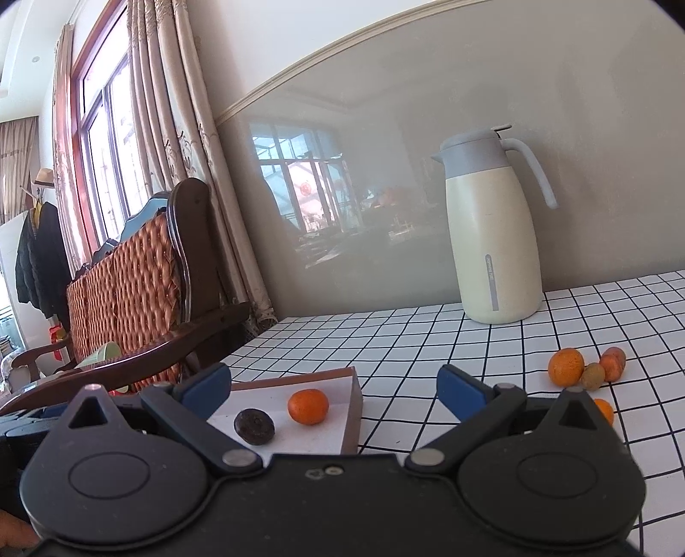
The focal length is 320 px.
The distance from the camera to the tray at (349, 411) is 26.0 cm.
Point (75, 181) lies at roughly 143.3 cm from the camera.
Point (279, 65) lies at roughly 59.9 cm from the camera.
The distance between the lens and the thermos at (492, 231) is 37.7 cm.
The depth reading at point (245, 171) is 72.5 cm.
